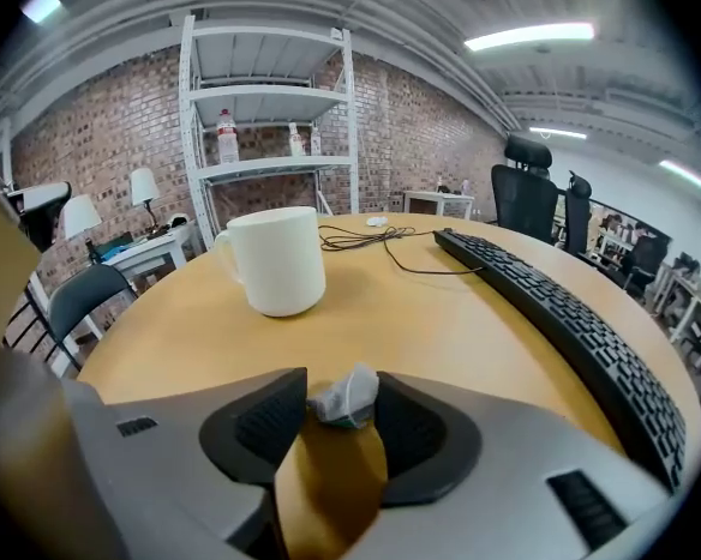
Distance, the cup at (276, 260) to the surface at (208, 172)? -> approx. 955 millimetres
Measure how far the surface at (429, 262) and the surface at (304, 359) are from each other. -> approx. 227 millimetres
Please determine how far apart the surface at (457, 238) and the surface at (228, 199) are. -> approx. 1636 millimetres
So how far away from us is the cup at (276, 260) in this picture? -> approx. 135 millimetres
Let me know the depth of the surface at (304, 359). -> approx. 125 millimetres
